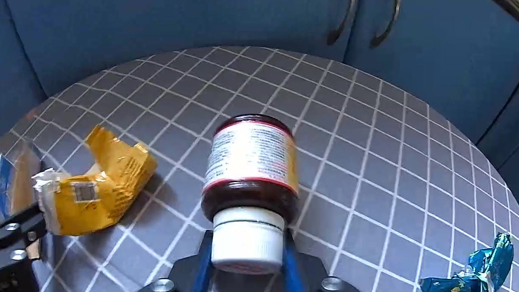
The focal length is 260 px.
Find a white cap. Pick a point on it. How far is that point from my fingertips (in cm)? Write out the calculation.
Where the fingertips would meet: at (248, 242), depth ≈ 12.9 cm
White cap: at (248, 237), depth ≈ 9.5 cm
Forward = object depth - fingertip depth = 9.5 - 12.9 = -3.4 cm
Right of the fingertips ≈ 0.0 cm
Down from the fingertips ≈ -1.1 cm
Total distance = √(forward² + right² + down²) = √((-3.4)² + 0.0² + (-1.1)²) = 3.6 cm
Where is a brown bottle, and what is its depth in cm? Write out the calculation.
Location: (250, 191)
Edge pixels: (203, 187), (297, 199)
Apparent size = √((297 - 203)² + (199 - 187)²) = 95 px
Actual size ≈ 4.0 cm
Depth = focal length · actual size / apparent size = 260 · 4.0 / 95 = 10.9 cm
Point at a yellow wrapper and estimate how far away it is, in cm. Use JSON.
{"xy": [77, 204], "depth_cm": 11.3}
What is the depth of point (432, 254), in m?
0.12
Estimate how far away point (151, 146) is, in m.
0.16
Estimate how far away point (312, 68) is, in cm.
22.0
